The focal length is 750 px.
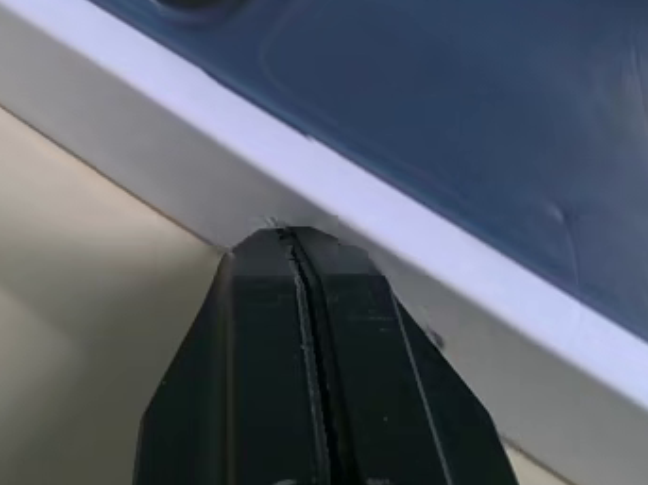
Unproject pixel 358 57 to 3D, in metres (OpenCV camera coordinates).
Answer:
(0.005, -0.027, 0.108)

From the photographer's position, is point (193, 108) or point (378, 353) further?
point (193, 108)

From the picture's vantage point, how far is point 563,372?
93 mm

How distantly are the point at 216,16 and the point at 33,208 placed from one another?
4.0 cm

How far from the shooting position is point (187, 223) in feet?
0.366

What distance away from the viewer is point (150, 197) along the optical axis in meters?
0.112

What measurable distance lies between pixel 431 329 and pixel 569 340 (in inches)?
0.62

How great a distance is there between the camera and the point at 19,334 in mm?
95

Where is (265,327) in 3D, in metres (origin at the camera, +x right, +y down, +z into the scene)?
(-0.005, 0.008, 0.070)

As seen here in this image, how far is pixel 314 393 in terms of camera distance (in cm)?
6.5

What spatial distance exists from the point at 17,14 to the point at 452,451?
0.256 ft

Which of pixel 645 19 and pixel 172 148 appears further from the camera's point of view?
pixel 645 19

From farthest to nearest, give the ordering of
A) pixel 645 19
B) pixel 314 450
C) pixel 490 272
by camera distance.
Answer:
pixel 645 19, pixel 490 272, pixel 314 450

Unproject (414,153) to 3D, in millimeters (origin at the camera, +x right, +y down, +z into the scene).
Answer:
(12, -12, 101)

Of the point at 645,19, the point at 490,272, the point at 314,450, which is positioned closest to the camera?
the point at 314,450

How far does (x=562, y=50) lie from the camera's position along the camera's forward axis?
121 millimetres

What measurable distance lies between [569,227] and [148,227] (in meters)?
0.059

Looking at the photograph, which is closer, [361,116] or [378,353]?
[378,353]

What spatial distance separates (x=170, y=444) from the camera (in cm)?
6.1

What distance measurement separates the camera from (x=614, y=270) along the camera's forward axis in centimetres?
9.9

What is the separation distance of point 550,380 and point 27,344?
0.066 metres

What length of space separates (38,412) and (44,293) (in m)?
0.017

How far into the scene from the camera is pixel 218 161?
0.097 metres
